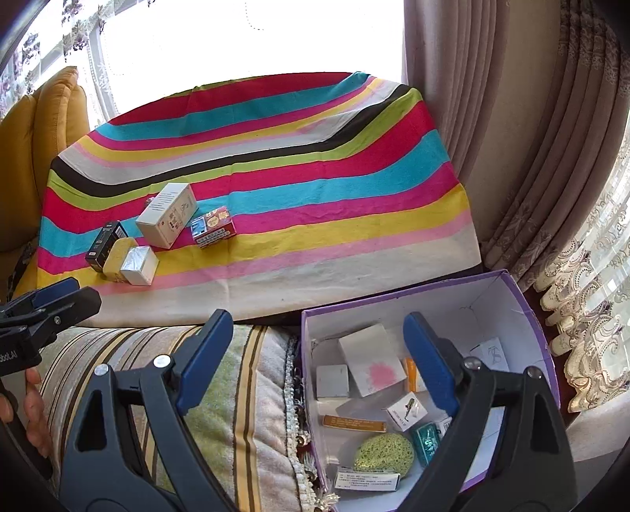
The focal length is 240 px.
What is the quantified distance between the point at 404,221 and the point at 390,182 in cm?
9.5

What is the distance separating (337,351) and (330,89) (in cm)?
64.5

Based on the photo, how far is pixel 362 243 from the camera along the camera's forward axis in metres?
0.318

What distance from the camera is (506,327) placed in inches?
10.56

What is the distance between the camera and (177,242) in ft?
1.046

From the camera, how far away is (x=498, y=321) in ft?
0.940

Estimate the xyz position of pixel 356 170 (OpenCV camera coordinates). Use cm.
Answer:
(7.1, -13.8, 43.4)

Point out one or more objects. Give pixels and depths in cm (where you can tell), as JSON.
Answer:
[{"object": "tall white box", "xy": [167, 217], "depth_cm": 29.7}, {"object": "purple box", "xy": [527, 314]}, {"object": "green sponge", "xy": [384, 453]}]

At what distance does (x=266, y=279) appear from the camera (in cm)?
28.1

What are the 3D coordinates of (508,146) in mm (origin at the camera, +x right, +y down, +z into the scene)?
(632, -328, 574)

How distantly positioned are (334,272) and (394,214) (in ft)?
0.468

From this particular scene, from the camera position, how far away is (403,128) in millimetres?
398

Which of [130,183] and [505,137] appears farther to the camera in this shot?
[505,137]

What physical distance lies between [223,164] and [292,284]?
1.103 feet

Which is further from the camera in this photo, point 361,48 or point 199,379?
point 361,48

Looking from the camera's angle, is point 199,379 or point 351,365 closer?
point 199,379

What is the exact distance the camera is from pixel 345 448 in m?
0.229

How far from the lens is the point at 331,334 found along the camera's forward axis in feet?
1.023
